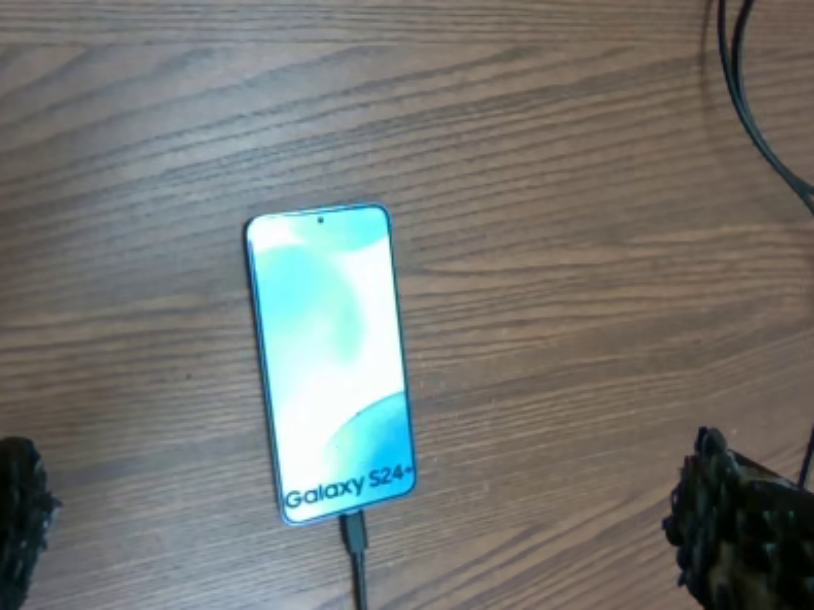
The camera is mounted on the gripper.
If the end effector travels 0.4 m straight along where it's pointed, does it stop short of the phone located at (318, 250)?
No

Sideways, where's the phone compared to the fingertips?
Left by 0.027 m

